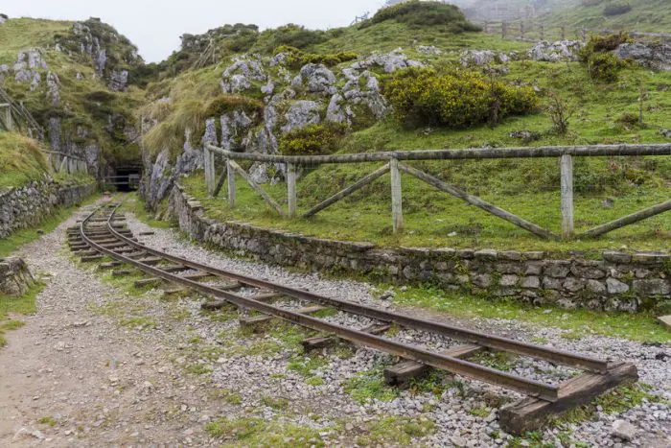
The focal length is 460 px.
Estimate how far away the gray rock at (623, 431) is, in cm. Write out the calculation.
Endpoints: (611, 430), (636, 430)
Physical span ≈ 19.8 cm
Apparent span = 636 − 611 = 25 px
Distance from the camera = focal length × physical span / apparent span = 460 × 19.8 / 25 = 364.3 cm
